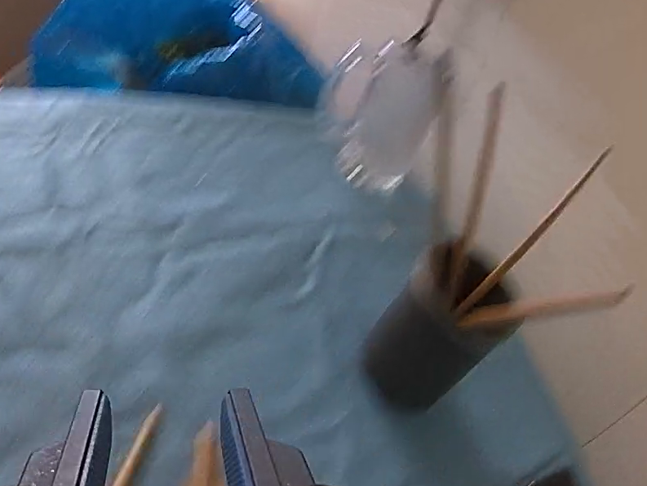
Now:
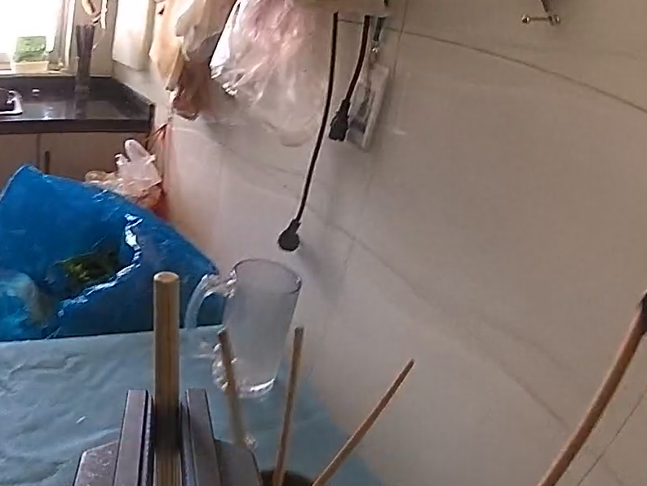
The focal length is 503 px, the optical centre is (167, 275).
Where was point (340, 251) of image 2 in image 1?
[468, 68]
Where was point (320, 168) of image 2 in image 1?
out of view
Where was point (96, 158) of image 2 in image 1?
out of view
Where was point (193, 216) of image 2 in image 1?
[289, 25]
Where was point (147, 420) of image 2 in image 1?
on the gripper
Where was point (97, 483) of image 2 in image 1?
on the gripper
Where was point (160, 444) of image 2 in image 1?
on the gripper
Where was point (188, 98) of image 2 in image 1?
out of view
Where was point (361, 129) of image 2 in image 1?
out of view
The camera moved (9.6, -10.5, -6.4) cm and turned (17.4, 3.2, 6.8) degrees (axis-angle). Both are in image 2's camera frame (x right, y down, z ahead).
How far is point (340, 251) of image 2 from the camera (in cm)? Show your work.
Same point in image 1: (468, 68)
Lens distortion: too large to triangulate
Estimated depth ≈ 70.4 cm
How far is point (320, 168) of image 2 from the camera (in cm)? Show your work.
Same point in image 1: out of view, so can't triangulate
Estimated depth ≈ 73.0 cm
